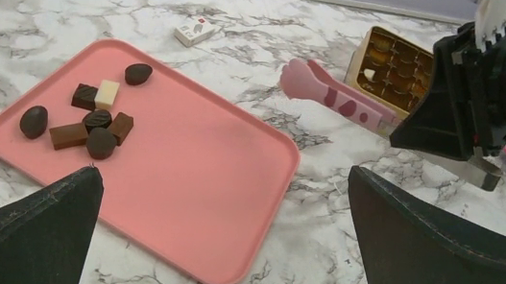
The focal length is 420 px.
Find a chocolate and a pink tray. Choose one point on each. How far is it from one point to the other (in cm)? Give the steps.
Chocolate: pixel (91, 123), depth ≈ 45.6 cm
Pink tray: pixel (198, 175), depth ≈ 47.5 cm
Gap in the image plane ≈ 12.9 cm
Depth gap = 47.5 − 45.6 = 1.9 cm
Total distance = √(gap in the image plane² + depth gap²) = √(12.9² + 1.9²) = 13.0 cm
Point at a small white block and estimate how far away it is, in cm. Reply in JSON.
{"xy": [196, 32], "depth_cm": 61.2}
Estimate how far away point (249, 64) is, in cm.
62.3
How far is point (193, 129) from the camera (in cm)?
51.1
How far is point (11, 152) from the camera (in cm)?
42.4
